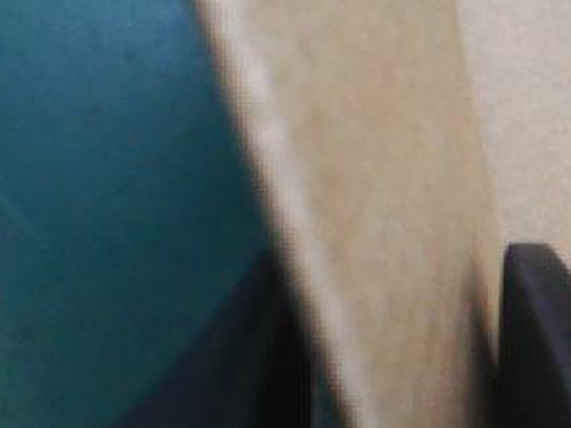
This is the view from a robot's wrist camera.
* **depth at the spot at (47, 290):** 24 centimeters
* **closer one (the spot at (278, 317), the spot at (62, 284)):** The spot at (278, 317)
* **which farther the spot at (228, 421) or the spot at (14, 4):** The spot at (14, 4)
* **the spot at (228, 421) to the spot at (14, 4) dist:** 17 centimeters
